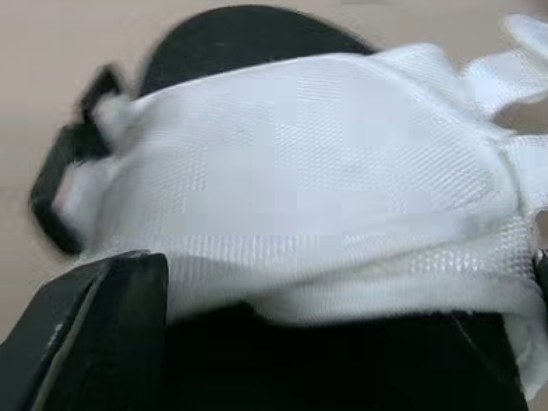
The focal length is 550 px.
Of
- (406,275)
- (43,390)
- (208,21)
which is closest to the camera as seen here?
(43,390)

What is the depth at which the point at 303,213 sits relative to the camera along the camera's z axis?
0.099 m

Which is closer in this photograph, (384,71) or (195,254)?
(195,254)

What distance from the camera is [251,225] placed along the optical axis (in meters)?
0.098

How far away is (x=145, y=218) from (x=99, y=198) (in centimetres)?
1.1

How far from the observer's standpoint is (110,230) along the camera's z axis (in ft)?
0.331

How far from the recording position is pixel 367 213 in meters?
0.096

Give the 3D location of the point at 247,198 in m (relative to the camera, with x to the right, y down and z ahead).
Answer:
(-0.005, -0.001, 0.105)

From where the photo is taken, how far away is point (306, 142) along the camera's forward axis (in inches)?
4.52

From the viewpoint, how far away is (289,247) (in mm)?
92

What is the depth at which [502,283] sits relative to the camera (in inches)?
3.34

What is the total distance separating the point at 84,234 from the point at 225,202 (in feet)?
0.085

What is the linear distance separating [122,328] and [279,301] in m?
0.028

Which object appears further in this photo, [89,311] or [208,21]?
[208,21]

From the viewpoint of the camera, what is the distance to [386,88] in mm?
123

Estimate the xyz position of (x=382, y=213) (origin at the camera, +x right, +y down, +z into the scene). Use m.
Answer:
(0.019, 0.001, 0.095)

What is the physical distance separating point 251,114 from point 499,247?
62 mm

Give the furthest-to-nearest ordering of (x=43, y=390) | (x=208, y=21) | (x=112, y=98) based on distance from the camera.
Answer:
(x=208, y=21), (x=112, y=98), (x=43, y=390)

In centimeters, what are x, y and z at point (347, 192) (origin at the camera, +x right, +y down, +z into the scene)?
(1.4, -0.2, 10.1)

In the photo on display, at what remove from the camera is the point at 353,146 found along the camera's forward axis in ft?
0.365

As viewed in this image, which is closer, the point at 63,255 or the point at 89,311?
the point at 89,311

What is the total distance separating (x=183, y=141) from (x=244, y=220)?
3.0cm
